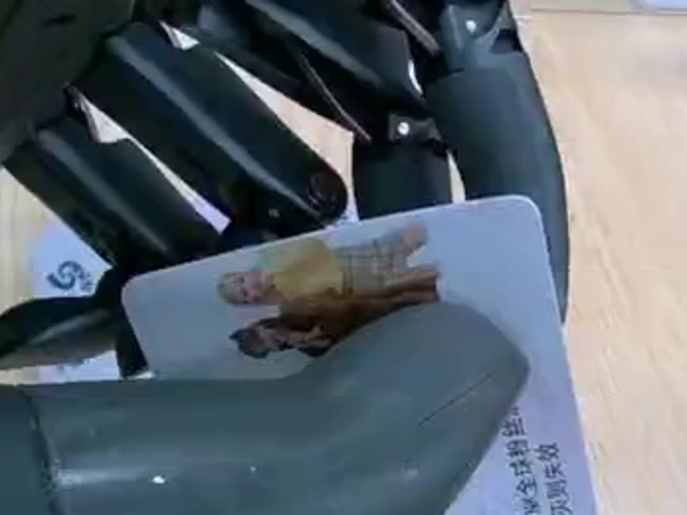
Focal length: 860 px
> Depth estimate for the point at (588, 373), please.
Maybe 306 millimeters.
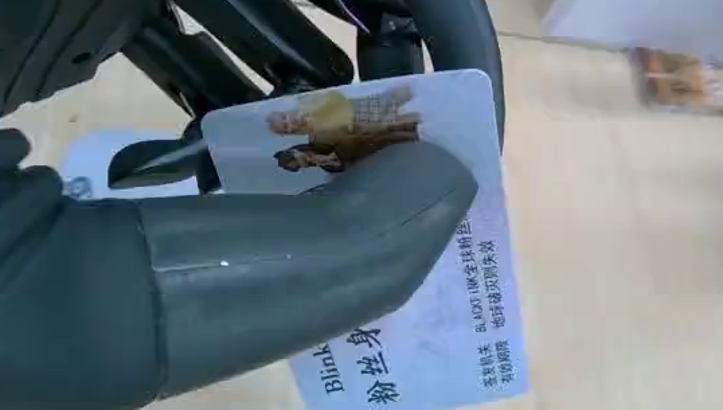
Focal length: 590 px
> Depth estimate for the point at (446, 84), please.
Maybe 120 millimeters.
